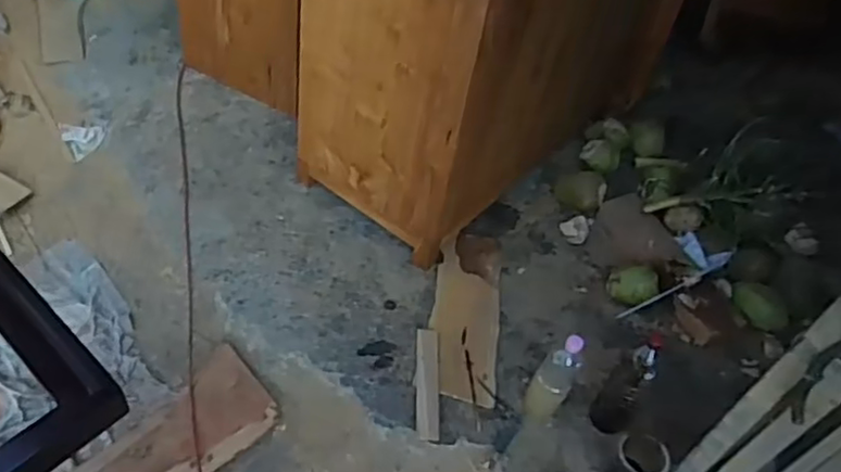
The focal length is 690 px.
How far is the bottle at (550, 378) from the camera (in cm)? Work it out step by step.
Endpoints: (579, 335), (530, 420)
True span ≈ 21.5 cm
Span in the image = √((579 - 530)² + (420 - 335)²) = 98 px
Depth = focal length × true span / span in the image = 690 × 21.5 / 98 = 151.4 cm
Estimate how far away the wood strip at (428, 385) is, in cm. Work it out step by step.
Endpoints: (425, 328), (427, 441)
True span ≈ 26.4 cm
Span in the image = √((427 - 425)² + (441 - 328)²) = 113 px
Depth = focal length × true span / span in the image = 690 × 26.4 / 113 = 161.2 cm
